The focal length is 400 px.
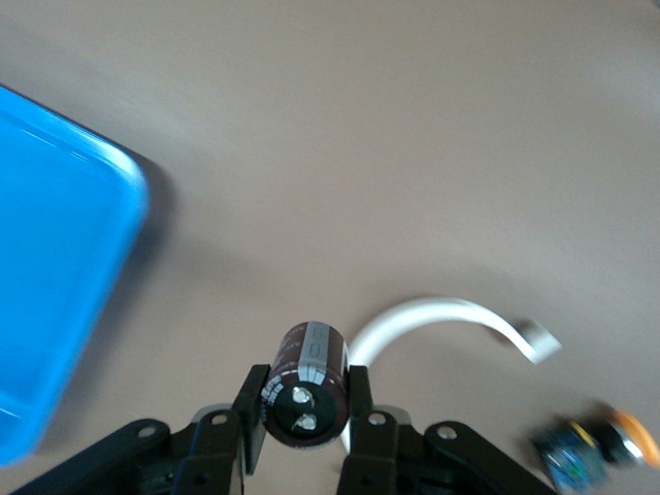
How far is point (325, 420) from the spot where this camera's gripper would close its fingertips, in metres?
0.033

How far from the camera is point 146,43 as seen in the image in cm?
29.9

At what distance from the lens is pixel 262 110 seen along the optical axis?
0.303 meters

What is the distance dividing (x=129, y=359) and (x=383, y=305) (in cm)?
21.0

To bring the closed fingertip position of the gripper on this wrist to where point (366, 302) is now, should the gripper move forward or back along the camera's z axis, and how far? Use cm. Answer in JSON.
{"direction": "forward", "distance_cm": 15.3}

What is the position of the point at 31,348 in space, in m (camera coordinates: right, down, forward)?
(-0.244, 0.078, 0.320)

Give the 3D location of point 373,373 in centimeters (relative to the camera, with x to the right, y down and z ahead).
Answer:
(3.3, 9.8, 32.3)

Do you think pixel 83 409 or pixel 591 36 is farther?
pixel 83 409

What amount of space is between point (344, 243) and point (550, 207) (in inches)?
6.38

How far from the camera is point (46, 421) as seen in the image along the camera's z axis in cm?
32.6

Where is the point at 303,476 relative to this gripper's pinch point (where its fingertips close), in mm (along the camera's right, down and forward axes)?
(-14, 126, 168)

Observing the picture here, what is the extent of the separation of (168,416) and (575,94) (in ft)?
1.343

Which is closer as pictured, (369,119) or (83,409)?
(369,119)

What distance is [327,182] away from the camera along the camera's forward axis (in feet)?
1.012

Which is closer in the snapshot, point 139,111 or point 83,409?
point 139,111

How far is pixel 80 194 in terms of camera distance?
1.014 feet

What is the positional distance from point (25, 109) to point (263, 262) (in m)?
0.197

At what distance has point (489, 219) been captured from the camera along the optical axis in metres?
0.310

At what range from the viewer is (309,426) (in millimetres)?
132

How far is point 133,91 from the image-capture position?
0.992 ft

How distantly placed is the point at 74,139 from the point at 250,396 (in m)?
0.244

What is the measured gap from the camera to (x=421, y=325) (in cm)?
31.8

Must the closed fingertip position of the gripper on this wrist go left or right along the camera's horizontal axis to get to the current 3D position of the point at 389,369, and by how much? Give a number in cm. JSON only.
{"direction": "right", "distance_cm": 5.6}

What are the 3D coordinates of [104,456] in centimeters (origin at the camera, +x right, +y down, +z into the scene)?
(-5.7, 5.1, 9.8)

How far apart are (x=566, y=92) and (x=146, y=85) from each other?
319 millimetres
